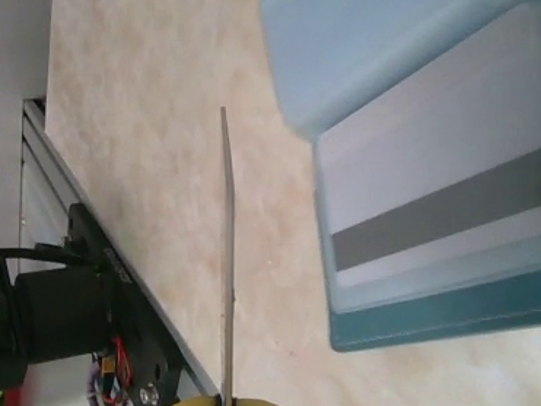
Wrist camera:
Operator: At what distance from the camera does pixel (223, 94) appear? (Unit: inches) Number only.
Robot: 10.7
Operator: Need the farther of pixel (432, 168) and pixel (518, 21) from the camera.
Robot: pixel (432, 168)
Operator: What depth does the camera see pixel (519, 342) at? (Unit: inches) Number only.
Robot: 6.2
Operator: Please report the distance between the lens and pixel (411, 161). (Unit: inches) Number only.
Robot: 6.8
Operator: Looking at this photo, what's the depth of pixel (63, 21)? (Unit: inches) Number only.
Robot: 18.6
